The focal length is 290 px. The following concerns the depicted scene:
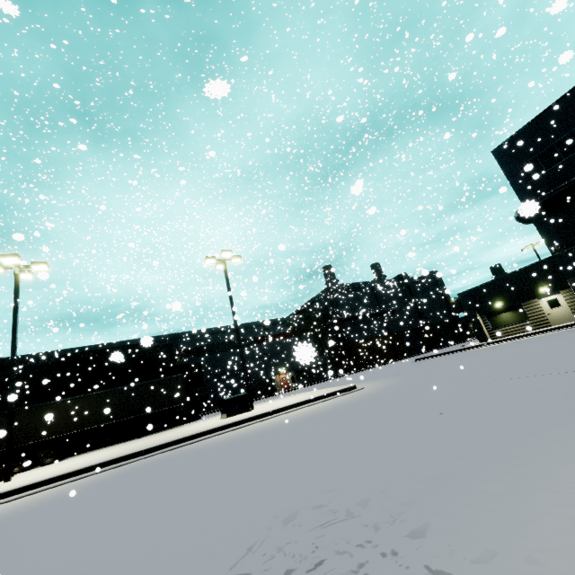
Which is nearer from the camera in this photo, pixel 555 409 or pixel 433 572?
pixel 433 572

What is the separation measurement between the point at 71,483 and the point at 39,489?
105 centimetres

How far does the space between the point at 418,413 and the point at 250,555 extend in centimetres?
455

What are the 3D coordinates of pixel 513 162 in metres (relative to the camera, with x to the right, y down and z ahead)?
(18.29, -10.14, 23.27)

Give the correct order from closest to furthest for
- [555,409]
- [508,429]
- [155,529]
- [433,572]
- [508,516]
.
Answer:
[433,572], [508,516], [155,529], [508,429], [555,409]

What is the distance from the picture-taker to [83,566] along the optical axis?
9.50ft

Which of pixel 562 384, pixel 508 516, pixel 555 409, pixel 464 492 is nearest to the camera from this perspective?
pixel 508 516

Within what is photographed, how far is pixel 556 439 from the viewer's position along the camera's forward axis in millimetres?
2896

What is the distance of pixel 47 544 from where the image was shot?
377 cm

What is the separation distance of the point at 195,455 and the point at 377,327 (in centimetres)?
5096

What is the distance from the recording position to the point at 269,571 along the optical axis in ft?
6.61

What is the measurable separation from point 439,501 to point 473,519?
0.35 metres

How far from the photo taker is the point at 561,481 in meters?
2.19

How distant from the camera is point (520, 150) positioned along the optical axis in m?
23.0

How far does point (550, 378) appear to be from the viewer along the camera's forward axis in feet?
19.0

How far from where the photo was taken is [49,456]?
52.6 feet

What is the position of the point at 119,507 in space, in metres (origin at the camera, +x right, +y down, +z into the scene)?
(-2.72, 3.57, 4.67)

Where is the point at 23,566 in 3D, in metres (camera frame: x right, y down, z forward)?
(-2.99, 3.16, 3.26)

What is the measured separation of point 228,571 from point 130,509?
126 inches

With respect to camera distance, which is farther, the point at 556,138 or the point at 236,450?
the point at 556,138

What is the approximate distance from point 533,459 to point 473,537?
4.31 ft

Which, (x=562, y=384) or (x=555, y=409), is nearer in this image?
(x=555, y=409)

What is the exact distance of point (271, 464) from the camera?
4.84 meters
